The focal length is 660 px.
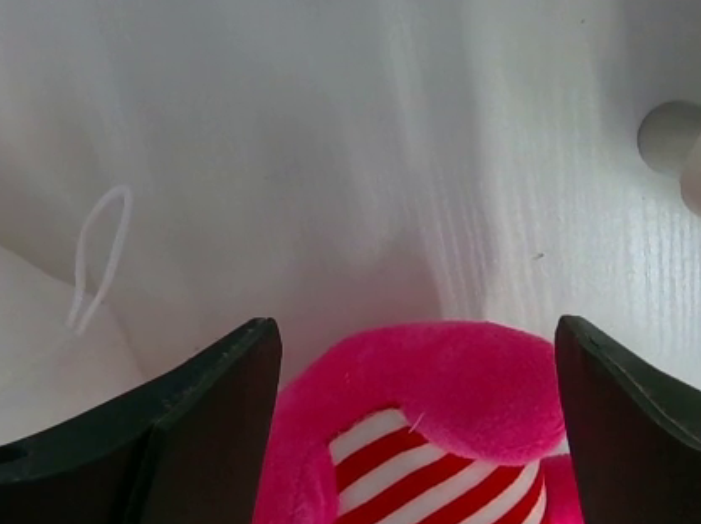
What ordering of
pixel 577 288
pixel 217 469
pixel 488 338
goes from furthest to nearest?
pixel 577 288 > pixel 488 338 > pixel 217 469

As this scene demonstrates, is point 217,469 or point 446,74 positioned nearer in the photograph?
point 217,469

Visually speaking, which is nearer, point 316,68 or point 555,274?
point 316,68

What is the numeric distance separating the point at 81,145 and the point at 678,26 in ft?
0.64

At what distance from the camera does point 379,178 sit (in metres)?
0.22

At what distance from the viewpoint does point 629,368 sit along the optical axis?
0.345 feet

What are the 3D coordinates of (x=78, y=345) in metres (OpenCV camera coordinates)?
(-0.071, 0.022, 0.178)

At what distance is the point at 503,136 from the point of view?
21.4cm

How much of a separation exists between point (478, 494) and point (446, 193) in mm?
96

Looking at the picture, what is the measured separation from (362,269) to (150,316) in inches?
2.92

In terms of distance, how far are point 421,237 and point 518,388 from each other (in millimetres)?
76

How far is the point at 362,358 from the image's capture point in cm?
20.4

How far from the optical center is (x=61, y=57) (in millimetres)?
205

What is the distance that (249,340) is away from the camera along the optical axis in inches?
5.09

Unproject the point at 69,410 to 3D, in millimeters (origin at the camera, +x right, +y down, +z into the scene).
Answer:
(-70, 37, 172)

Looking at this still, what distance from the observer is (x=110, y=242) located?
0.735 feet

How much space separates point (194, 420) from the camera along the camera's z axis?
9.8 cm

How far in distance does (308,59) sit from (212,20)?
0.03 m

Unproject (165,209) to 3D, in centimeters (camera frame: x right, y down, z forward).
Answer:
(-6.0, -1.7, 22.0)

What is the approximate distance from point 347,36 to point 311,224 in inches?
2.43

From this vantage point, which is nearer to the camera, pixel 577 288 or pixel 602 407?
pixel 602 407

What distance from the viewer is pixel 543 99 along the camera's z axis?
21.0 centimetres

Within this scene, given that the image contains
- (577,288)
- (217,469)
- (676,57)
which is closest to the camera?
(217,469)
